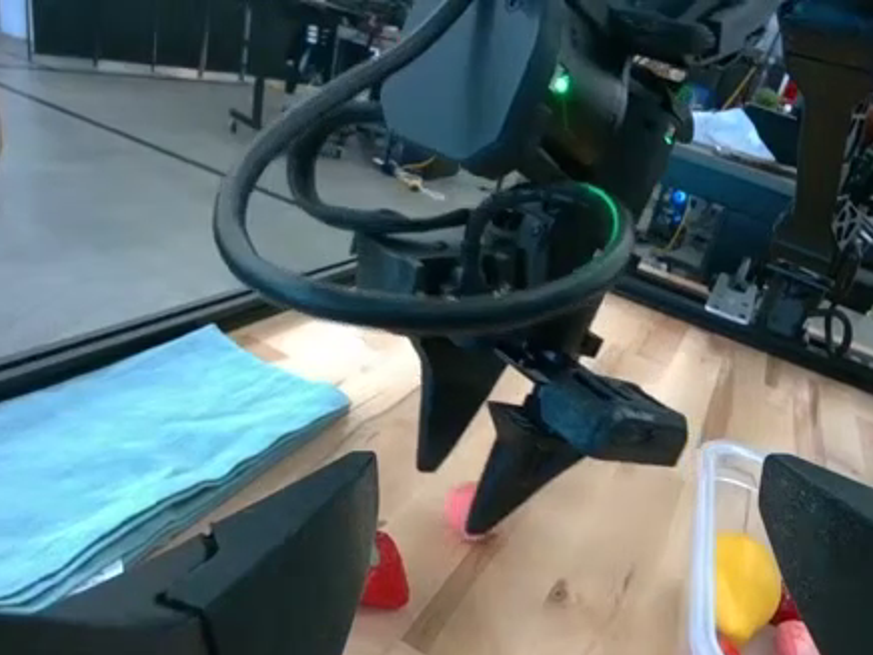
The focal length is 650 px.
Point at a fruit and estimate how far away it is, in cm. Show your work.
Position in the image: (745, 573)
Opposite edges: (747, 535), (747, 641)
Apparent size = 641 - 535 = 106 px
Real size: about 4.9 cm
Depth = focal length * real size / apparent size = 650 * 4.9 / 106 = 30.0 cm
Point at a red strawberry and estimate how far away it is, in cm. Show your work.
Position in the image: (385, 593)
Opposite edges: (383, 607), (396, 547)
Apparent size = sqrt((396 - 383)^2 + (607 - 547)^2) = 61 px
Real size: about 2.6 cm
Depth = focal length * real size / apparent size = 650 * 2.6 / 61 = 27.7 cm
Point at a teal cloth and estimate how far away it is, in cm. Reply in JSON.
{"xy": [39, 489], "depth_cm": 28.2}
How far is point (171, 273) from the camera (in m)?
2.345
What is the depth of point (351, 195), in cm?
352.8
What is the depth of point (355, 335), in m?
0.507
